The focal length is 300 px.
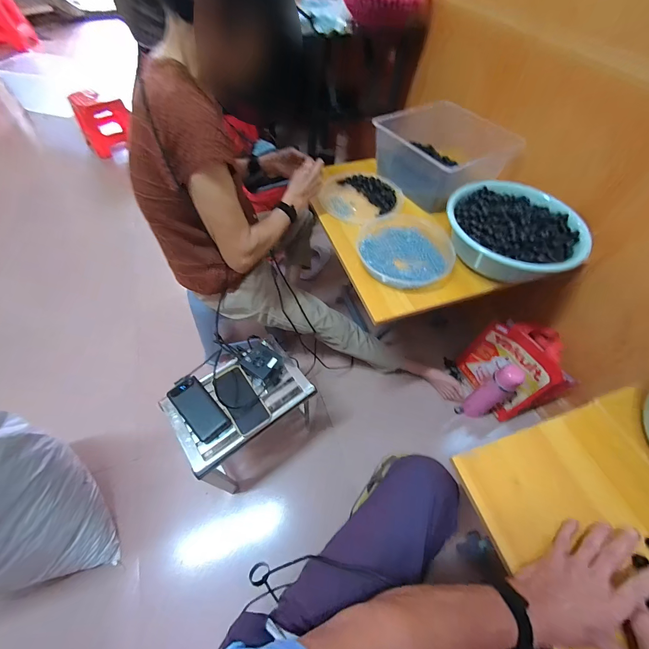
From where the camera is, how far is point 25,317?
1.087 m

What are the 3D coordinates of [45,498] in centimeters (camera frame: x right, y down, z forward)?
(-57.0, 35.5, 61.8)

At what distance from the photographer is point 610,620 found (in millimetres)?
348

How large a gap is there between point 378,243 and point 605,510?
2.006 ft

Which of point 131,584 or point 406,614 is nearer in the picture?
point 406,614

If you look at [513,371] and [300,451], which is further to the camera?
[300,451]

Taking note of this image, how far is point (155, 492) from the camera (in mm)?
821

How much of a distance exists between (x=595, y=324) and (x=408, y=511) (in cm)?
69.4

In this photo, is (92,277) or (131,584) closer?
(131,584)

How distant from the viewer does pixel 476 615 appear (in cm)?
31.5

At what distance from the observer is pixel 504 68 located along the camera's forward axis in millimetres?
780

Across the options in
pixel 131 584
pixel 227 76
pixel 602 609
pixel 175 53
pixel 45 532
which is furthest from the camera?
pixel 131 584

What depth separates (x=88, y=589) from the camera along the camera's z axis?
68.3cm

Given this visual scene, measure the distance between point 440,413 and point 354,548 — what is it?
2.024 ft

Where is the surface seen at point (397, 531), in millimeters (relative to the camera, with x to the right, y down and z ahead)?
(118, 335, 490)

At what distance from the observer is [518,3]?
0.714m

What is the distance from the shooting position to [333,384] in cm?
106.4

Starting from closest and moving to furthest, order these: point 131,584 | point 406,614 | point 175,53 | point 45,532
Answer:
point 406,614, point 175,53, point 45,532, point 131,584

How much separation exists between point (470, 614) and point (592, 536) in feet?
0.735

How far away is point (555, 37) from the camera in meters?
0.675

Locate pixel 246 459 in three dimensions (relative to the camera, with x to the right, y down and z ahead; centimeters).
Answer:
(-22.9, 39.6, 88.7)

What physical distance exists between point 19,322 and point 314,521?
1220mm

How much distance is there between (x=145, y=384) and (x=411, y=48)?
60.80 inches
